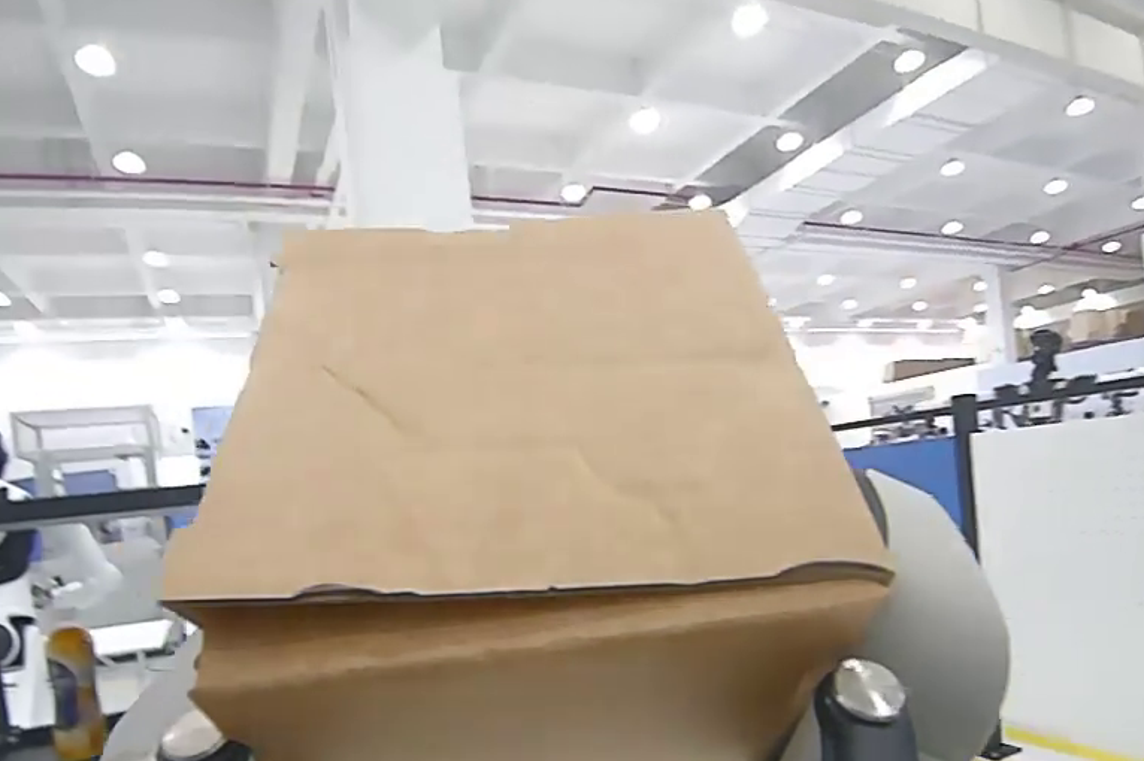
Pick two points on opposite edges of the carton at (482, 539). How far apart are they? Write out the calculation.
Physical size: about 8.4 cm
Edges: (168, 559), (869, 516)
Size in pixels = sqrt((869 - 168)^2 + (559 - 516)^2) = 702 px
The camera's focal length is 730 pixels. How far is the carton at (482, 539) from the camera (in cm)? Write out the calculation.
Distance from the camera = focal length * physical size / size in pixels = 730 * 8.4 / 702 = 8.7 cm
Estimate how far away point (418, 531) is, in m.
0.087
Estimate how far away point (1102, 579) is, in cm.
188.7
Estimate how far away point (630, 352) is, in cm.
10.6
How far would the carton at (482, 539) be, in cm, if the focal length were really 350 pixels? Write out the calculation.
Distance from the camera = focal length * physical size / size in pixels = 350 * 8.4 / 702 = 4.2 cm
